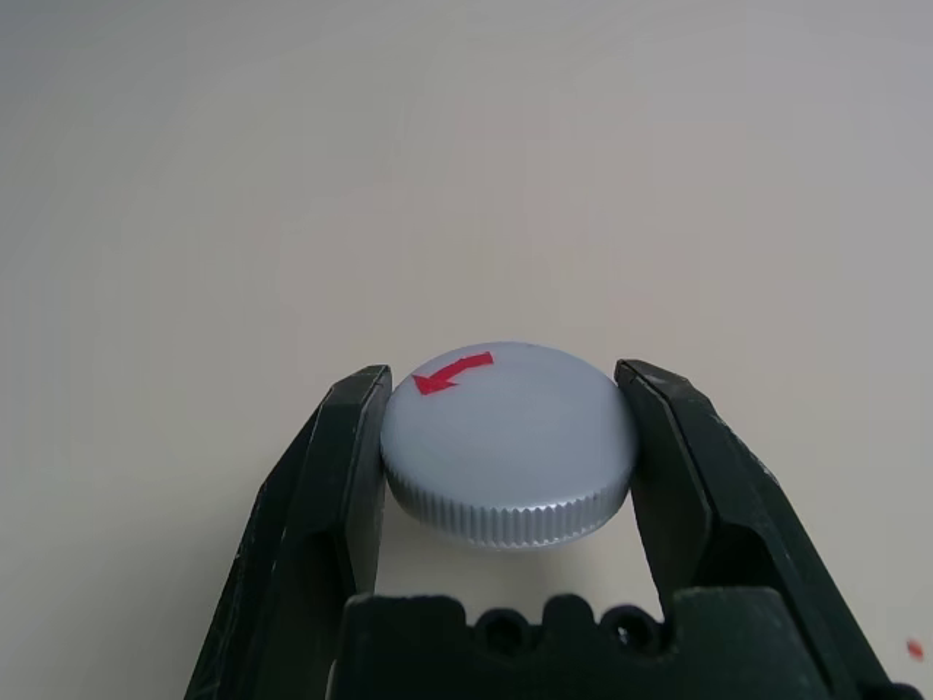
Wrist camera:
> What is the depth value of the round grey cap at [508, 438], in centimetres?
about 10.8 cm
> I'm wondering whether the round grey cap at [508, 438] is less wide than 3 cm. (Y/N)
N
